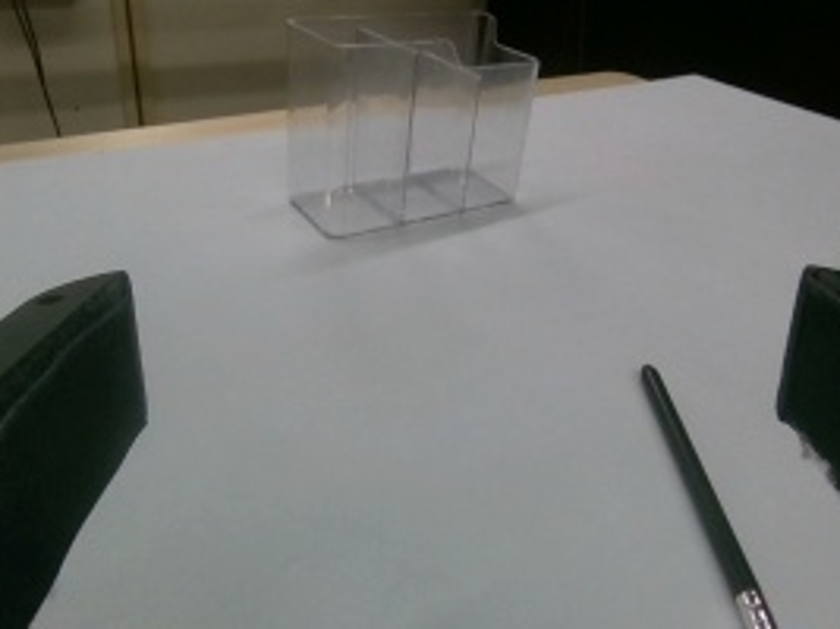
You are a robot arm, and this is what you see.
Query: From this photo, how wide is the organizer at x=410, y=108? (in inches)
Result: 5.2 in
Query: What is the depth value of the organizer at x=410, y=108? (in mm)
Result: 338 mm
